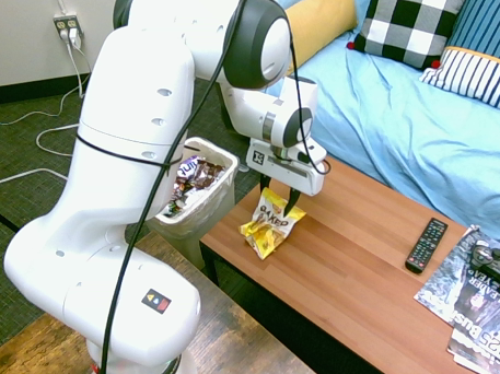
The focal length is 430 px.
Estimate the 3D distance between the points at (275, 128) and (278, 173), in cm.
19.9
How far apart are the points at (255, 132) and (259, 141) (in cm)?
15.4
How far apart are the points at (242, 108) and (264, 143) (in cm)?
17.7
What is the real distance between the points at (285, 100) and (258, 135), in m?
0.09
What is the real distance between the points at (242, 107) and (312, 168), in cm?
21.6
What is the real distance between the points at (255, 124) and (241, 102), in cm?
5.2
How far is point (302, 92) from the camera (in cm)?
88.3
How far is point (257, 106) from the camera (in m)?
0.85
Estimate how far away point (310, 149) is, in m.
0.96
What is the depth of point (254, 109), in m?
0.85
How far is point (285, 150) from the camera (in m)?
0.96
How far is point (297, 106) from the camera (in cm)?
85.0
